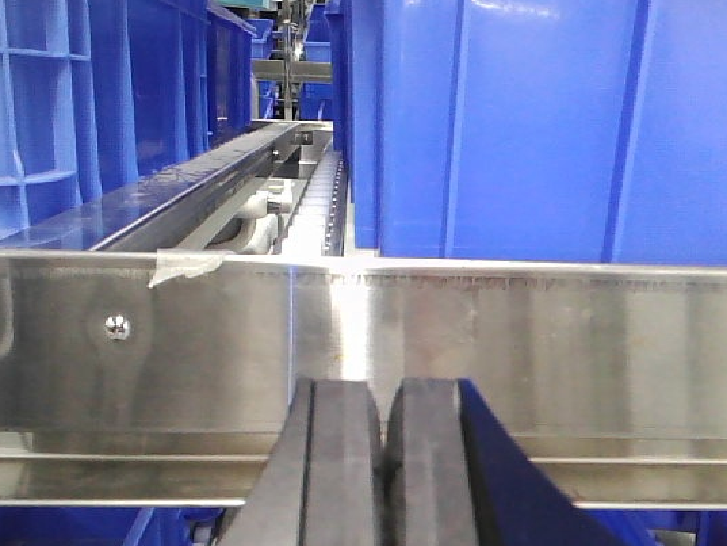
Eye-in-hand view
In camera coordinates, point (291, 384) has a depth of 9.8 in.
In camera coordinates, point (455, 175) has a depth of 10.0 in.
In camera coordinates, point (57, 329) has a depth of 9.6 in.
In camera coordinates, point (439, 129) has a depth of 9.8 in.
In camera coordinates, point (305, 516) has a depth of 3.2 in.
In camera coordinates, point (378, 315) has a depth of 9.8 in.
